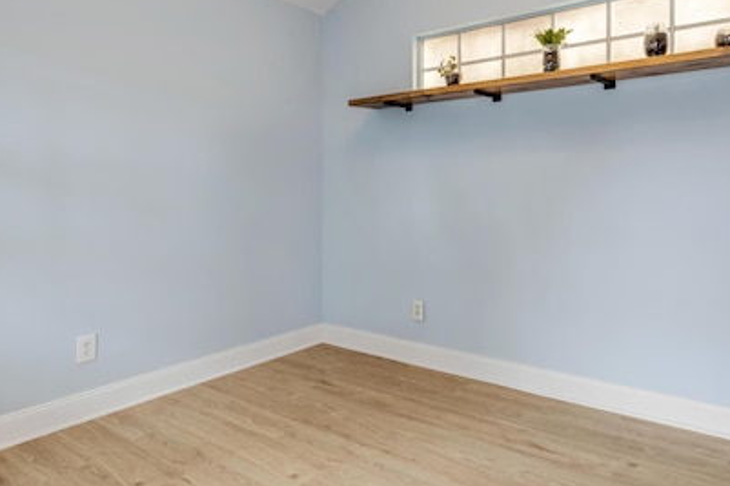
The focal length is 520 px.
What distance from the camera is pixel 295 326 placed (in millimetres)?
3745

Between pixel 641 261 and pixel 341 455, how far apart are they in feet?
5.45

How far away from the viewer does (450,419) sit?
2.62 m

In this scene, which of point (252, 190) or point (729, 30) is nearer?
point (729, 30)

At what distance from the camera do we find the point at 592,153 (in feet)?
8.45

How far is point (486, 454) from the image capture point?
227 cm

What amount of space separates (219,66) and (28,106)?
3.49ft

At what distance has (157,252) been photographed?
115 inches

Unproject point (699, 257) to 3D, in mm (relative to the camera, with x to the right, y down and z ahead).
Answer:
(1548, 64, 2317)

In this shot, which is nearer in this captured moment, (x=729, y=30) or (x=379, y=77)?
(x=729, y=30)

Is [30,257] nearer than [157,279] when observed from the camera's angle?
Yes

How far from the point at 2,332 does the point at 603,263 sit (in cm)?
279

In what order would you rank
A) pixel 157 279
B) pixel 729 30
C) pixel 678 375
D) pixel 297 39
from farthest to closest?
pixel 297 39
pixel 157 279
pixel 678 375
pixel 729 30

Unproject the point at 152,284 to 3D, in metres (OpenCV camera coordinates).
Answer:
(-1.14, 0.21, 2.93)

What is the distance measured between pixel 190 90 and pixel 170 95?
0.43 feet

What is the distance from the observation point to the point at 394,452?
2315 millimetres

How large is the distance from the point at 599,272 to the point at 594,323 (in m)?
0.27

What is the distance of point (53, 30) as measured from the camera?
96.0 inches

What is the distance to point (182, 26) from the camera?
2.92 m

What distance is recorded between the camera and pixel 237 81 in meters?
3.23

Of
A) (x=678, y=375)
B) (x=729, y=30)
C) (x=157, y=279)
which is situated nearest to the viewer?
(x=729, y=30)

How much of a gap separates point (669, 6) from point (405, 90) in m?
1.57

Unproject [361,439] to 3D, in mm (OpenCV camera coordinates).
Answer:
(-6, 868, 2440)
